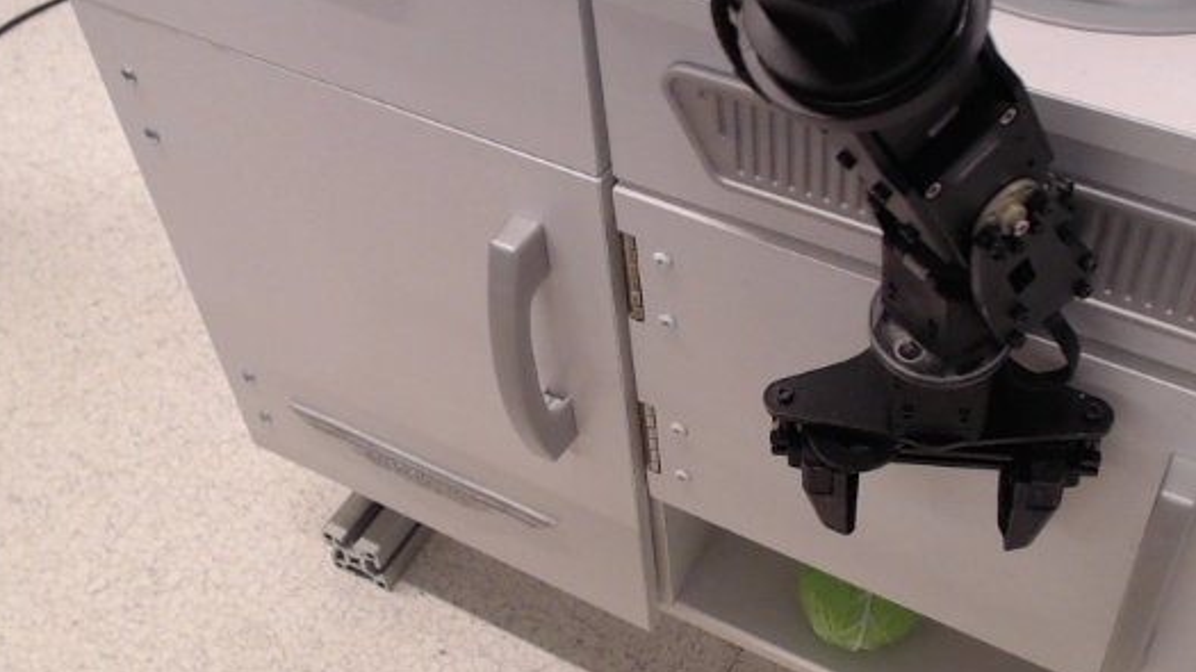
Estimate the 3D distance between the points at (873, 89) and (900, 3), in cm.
1.7
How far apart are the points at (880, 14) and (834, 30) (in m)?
0.010
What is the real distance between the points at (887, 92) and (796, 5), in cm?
2.5
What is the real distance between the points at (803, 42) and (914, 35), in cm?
2.0
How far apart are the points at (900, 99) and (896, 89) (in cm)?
0.3
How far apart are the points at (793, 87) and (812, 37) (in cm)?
1.2
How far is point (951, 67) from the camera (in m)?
0.248
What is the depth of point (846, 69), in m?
0.248
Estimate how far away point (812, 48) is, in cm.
25.0
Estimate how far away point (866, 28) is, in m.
0.234
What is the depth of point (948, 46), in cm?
24.3
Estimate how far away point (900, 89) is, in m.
0.246
